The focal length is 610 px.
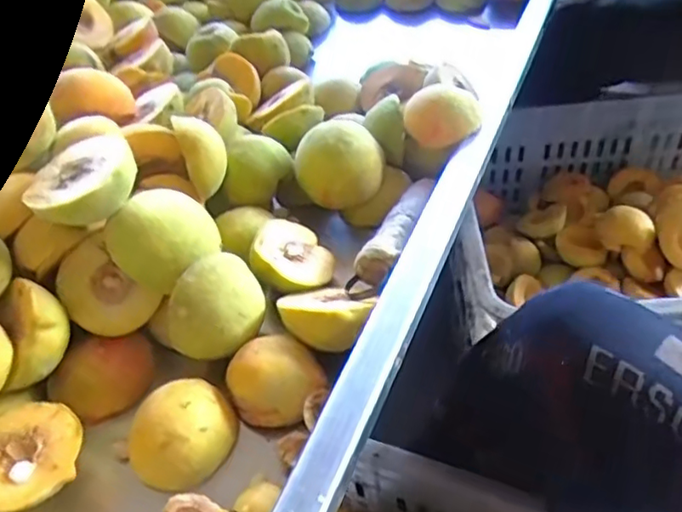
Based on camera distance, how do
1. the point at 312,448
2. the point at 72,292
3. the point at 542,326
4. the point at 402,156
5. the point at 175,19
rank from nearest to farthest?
the point at 312,448
the point at 542,326
the point at 72,292
the point at 402,156
the point at 175,19

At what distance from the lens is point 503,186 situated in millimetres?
855

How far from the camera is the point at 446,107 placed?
43.7 centimetres

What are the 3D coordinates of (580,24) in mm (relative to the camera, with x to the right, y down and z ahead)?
(297, -287, 754)

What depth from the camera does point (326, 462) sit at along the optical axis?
0.275m

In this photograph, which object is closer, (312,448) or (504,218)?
(312,448)

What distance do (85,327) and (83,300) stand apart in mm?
16

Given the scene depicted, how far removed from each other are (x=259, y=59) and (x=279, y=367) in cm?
35.0

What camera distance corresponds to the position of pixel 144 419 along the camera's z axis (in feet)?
1.061

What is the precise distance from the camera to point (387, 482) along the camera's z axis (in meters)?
0.482

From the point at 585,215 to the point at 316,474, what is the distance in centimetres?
61.3

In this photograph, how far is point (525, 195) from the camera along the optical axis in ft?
2.830

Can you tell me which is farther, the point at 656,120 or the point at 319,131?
the point at 656,120

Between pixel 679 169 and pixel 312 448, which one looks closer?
pixel 312 448

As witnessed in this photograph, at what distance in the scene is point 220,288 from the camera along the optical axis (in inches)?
13.74

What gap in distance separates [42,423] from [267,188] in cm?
21.1

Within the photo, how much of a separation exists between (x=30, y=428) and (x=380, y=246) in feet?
0.727

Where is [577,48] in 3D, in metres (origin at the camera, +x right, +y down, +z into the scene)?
(0.306, -0.269, 0.786)

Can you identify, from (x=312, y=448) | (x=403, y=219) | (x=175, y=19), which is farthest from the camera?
(x=175, y=19)

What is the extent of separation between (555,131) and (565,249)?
0.163 meters

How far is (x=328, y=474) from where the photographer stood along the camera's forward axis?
0.890 feet

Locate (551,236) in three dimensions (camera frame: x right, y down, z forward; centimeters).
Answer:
(26.6, -2.4, 76.7)

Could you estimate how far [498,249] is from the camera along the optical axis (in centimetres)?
75.7
